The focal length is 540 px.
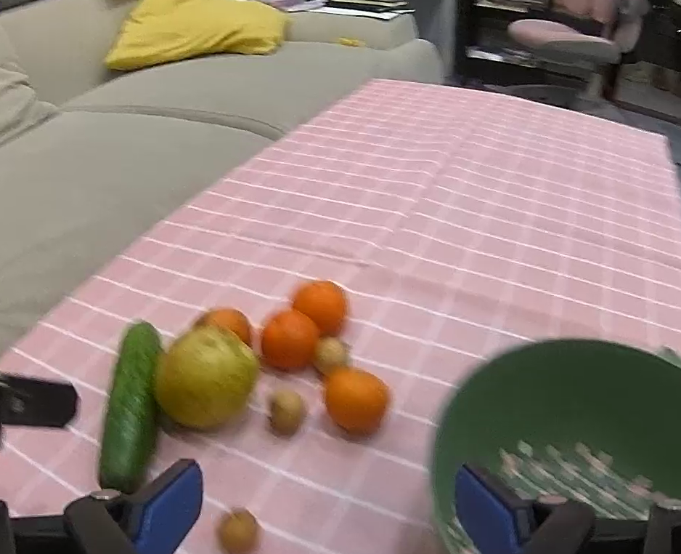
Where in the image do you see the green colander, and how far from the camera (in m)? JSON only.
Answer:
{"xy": [608, 418], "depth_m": 0.304}

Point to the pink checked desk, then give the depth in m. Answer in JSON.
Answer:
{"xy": [484, 200], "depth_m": 0.620}

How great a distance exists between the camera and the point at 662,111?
2636 mm

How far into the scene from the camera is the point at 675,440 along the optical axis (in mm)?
271

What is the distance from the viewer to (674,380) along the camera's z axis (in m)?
0.275

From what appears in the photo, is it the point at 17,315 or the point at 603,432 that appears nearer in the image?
the point at 603,432

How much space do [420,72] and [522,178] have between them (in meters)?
0.960

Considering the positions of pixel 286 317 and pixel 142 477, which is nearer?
pixel 142 477

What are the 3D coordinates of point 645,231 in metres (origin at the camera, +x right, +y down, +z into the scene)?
(0.362, -0.063, 0.578)

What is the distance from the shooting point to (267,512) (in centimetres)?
29.2

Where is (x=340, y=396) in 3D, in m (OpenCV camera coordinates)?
(0.000, 0.073, 0.329)

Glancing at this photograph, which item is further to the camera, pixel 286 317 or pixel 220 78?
pixel 220 78

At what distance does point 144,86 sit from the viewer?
42.53 inches

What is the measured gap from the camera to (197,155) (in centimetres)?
77.0

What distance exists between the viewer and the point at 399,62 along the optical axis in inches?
55.27

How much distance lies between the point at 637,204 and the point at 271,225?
1.527 feet

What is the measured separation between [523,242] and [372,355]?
23.5cm

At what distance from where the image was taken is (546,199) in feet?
2.079

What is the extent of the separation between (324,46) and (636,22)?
54.96 inches
